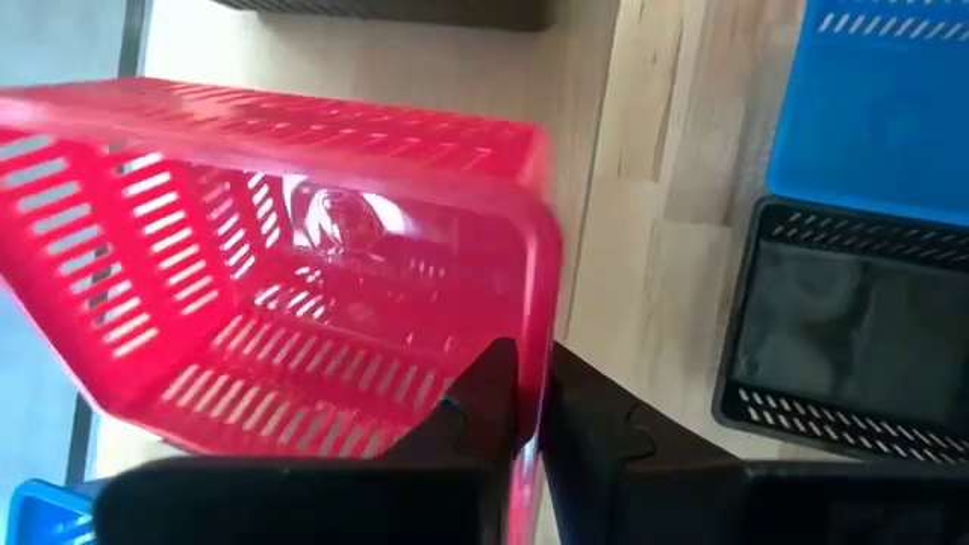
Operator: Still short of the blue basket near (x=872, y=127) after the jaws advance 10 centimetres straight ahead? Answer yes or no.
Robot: yes
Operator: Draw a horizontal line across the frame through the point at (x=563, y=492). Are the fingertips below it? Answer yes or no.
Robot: no
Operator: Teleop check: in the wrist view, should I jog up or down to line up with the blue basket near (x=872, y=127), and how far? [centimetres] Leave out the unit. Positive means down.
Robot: -4.1
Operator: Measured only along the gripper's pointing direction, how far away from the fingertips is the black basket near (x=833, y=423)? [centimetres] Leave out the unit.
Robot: 12.7
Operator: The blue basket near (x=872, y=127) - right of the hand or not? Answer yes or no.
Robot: yes
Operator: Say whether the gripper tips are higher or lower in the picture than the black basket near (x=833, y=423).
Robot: higher
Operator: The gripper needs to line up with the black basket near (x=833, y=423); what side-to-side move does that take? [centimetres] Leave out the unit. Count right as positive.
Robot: 17.9
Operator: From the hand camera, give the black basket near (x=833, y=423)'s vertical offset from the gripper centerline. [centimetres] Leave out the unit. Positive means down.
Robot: 11.1
